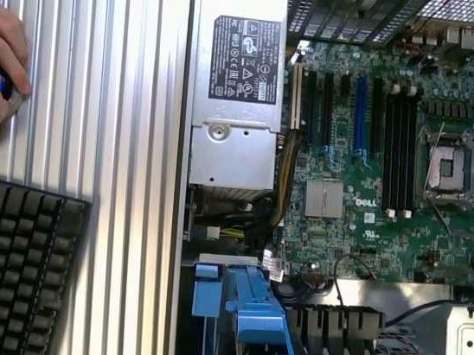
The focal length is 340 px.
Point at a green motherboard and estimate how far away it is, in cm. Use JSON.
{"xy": [448, 242], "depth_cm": 41.1}
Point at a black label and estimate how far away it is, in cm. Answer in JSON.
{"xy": [246, 43], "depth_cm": 25.1}
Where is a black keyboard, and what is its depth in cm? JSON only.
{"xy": [21, 233], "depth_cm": 36.3}
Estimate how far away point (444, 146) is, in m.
0.411
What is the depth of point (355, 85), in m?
0.407
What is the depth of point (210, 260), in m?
0.254
